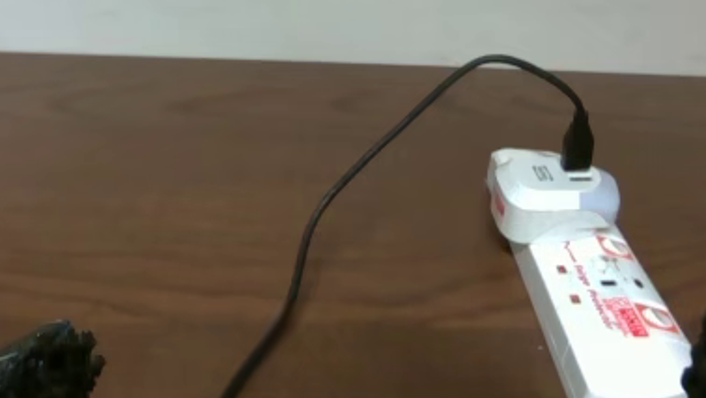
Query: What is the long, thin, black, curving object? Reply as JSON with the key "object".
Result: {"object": "cable"}
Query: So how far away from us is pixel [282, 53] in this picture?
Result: That's 60.6 cm.
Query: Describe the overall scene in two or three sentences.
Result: A white power strip with red printing lies on a brown wood-grain surface, with a white adapter plugged into its far end. A black cable is connected to the adapter and curves across the surface toward the bottom of the view. Dark gripper tips show at the lower left and right edges, and a pale area is visible behind the surface.
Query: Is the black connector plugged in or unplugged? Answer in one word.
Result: Plugged
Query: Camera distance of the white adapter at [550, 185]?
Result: It's 33.7 cm away.
